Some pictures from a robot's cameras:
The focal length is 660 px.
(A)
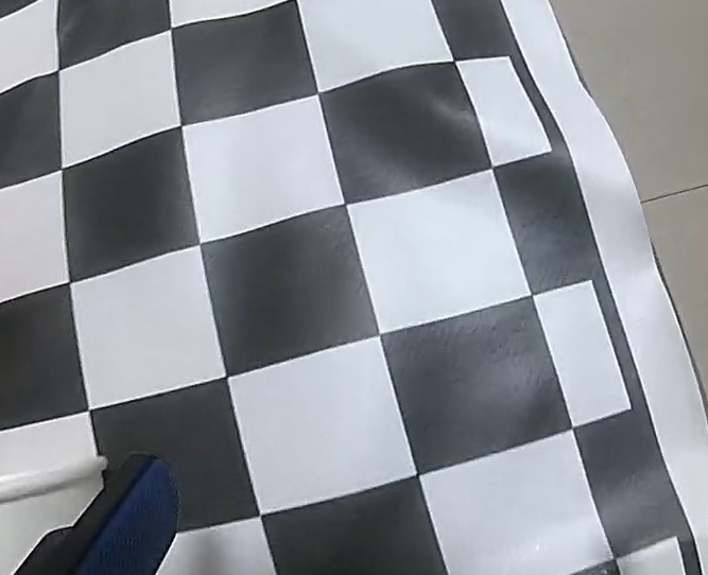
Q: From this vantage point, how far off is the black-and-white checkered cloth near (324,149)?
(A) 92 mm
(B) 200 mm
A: (B)
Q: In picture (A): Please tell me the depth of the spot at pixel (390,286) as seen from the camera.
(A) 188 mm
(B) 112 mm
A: (A)
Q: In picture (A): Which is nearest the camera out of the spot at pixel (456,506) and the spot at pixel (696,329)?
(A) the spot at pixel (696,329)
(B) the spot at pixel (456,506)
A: (B)
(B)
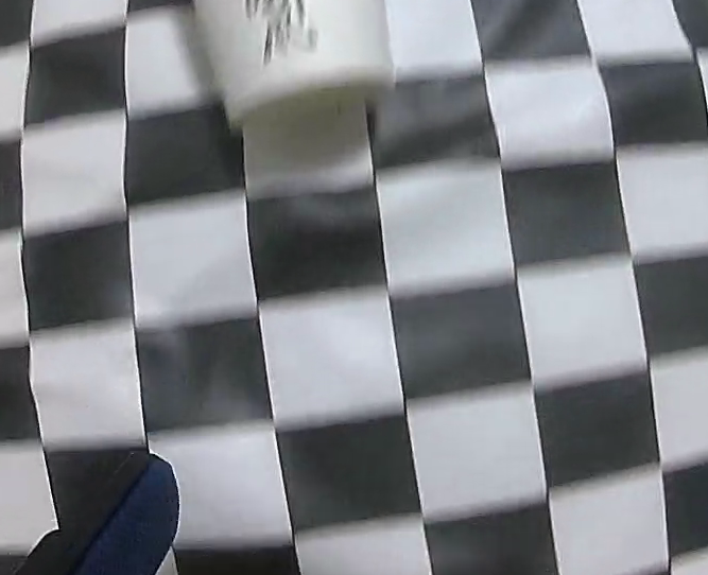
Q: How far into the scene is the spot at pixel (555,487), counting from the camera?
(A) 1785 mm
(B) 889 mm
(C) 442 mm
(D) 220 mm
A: (D)
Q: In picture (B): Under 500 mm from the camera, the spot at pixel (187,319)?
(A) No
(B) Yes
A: (B)
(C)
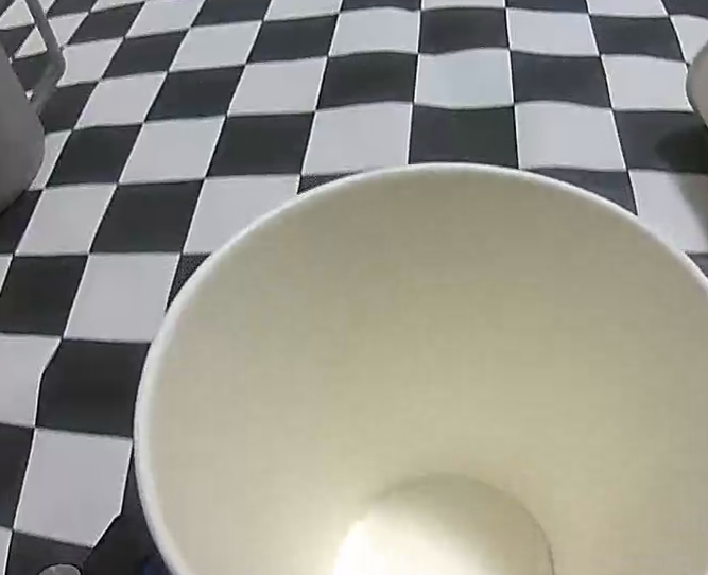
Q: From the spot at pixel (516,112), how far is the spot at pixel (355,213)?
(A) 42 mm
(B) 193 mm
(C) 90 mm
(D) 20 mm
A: (B)
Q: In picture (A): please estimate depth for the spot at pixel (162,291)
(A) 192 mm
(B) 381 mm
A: (A)
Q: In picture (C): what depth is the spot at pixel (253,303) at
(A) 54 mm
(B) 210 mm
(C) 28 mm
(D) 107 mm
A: (D)
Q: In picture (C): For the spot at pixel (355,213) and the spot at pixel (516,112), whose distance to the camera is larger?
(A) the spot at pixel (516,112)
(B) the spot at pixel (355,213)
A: (A)
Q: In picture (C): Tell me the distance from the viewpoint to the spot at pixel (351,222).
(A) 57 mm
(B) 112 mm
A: (B)
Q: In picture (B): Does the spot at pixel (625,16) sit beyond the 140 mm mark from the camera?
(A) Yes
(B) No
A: (A)
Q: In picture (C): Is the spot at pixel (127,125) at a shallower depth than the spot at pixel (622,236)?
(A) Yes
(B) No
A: (B)
